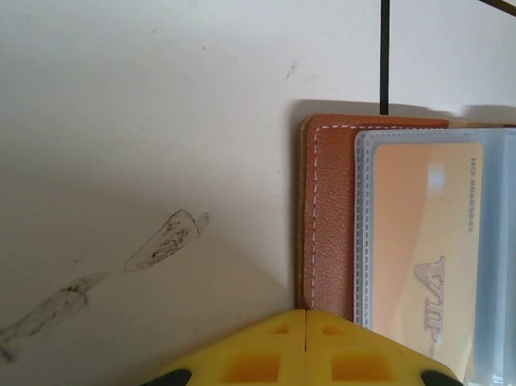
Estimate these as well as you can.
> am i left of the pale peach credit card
Yes
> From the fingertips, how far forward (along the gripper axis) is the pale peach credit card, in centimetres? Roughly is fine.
3 centimetres
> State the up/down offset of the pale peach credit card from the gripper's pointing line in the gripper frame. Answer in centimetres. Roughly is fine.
Up by 3 centimetres
